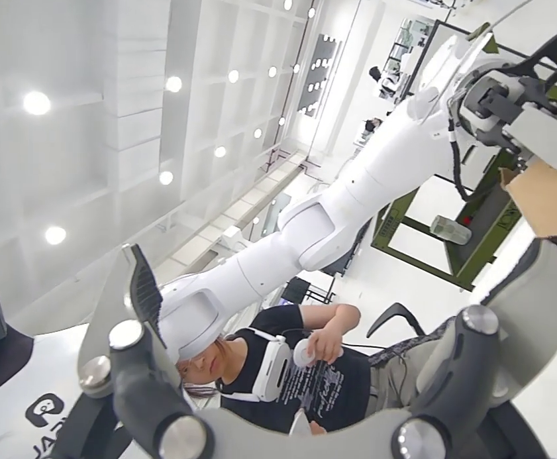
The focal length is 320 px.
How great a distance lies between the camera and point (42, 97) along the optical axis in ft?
11.638

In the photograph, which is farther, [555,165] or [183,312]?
[183,312]

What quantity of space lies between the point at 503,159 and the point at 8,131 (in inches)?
173.53

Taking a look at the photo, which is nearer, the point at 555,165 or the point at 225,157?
the point at 555,165

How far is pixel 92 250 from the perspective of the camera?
4.644 metres

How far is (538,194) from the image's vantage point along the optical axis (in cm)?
16.0

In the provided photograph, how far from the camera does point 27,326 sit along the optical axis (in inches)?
165.61

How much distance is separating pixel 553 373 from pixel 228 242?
614.6 centimetres

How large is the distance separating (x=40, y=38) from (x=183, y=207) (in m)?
3.033

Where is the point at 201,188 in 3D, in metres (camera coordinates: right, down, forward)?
(-1.470, -0.764, 6.040)

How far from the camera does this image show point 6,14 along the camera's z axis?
2997 millimetres

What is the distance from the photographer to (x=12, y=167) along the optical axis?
3.577 meters

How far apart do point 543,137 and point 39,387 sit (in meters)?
0.509

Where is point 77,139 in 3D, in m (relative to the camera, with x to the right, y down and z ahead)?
(-2.463, -1.099, 4.024)

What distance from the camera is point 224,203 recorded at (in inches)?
263.81

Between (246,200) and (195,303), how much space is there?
631.9 cm

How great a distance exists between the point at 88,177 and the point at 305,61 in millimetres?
4839

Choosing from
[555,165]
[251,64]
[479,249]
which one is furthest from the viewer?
[251,64]

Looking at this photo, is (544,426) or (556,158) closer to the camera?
(556,158)

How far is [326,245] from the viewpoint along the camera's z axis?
51.1 centimetres

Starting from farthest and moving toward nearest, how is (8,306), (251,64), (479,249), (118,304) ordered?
(251,64), (8,306), (479,249), (118,304)

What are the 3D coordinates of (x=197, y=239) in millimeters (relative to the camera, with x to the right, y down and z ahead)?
(-1590, 183, 6205)

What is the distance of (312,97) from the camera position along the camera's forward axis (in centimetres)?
676.7
